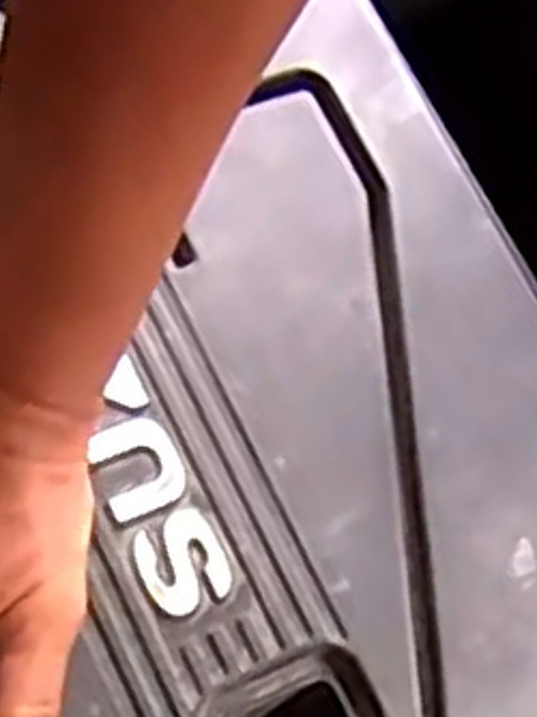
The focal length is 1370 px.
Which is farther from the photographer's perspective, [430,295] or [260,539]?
[430,295]

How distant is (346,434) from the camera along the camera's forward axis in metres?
0.467

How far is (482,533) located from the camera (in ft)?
1.511

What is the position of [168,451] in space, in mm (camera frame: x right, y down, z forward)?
(-33, 31, 451)

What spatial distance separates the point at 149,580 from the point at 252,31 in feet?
0.592

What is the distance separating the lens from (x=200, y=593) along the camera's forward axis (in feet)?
1.426

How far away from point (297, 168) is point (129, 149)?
14.8 centimetres

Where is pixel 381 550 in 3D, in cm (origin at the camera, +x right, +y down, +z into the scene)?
(3.7, 6.4, 45.1)

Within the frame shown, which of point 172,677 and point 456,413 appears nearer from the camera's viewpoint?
point 172,677

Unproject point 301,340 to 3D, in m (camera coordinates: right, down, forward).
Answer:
(0.012, -0.006, 0.477)

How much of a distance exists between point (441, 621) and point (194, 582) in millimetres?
82

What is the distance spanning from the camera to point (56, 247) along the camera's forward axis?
1.201ft

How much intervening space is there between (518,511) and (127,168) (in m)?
0.192

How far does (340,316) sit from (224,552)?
0.096 m

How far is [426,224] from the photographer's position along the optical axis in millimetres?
506

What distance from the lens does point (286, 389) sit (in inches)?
18.47

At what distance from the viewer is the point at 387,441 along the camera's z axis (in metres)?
0.468

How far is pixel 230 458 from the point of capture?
17.91 inches

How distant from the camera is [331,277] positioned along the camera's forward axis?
0.487 meters

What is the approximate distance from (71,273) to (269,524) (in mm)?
121
